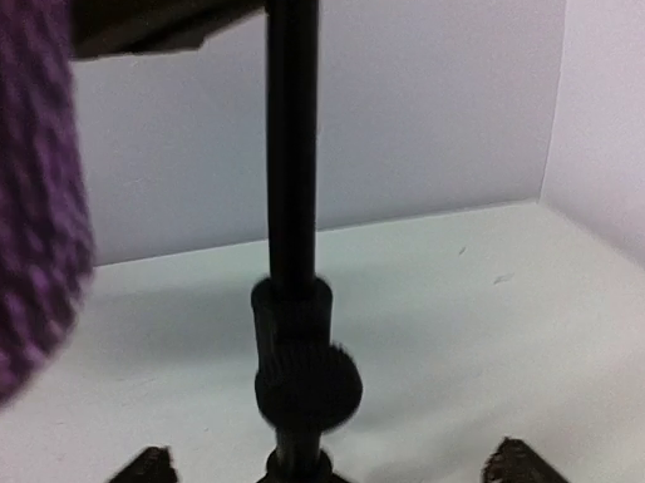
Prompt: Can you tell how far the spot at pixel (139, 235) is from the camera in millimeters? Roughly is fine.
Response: ~440 millimeters.

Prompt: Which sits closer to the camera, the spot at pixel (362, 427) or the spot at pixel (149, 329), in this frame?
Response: The spot at pixel (362, 427).

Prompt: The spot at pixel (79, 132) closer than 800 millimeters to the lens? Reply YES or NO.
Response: YES.

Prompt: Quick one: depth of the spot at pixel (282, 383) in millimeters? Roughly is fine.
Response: ~91 millimeters.

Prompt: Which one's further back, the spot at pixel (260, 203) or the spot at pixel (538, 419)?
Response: The spot at pixel (260, 203).

